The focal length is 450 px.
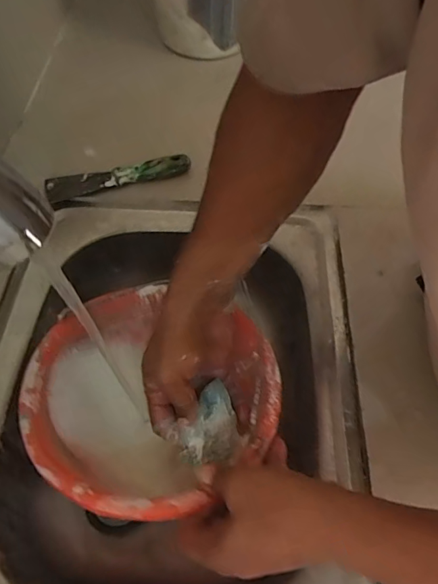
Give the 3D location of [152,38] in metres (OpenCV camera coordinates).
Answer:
(-0.152, -0.579, 1.039)

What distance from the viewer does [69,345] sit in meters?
0.490

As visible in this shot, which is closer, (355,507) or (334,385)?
(355,507)

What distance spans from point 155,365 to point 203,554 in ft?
0.508

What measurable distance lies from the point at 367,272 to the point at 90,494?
0.389m

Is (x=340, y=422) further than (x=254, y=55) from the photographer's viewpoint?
Yes

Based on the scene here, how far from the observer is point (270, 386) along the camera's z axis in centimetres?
43.6

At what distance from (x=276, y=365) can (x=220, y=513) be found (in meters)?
0.145

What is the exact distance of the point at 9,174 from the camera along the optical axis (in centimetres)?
24.1

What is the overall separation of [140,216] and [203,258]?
0.237 m

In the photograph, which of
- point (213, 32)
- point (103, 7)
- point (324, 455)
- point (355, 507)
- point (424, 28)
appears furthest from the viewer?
point (103, 7)

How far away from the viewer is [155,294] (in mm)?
512

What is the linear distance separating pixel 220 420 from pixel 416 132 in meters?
0.302

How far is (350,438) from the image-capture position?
1.435 ft

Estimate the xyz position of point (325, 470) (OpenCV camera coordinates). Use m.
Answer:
(0.102, 0.171, 0.436)

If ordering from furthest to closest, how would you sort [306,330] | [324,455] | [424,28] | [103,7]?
[103,7], [306,330], [324,455], [424,28]

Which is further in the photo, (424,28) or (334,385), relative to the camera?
(334,385)

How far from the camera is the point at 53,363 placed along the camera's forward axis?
0.475 metres

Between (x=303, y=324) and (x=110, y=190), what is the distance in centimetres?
31.4

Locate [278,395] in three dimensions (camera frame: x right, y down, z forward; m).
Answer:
(0.057, 0.098, 0.433)

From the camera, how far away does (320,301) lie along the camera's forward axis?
54.0 centimetres

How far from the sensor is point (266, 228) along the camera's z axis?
1.380 feet

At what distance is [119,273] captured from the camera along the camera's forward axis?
65.3cm
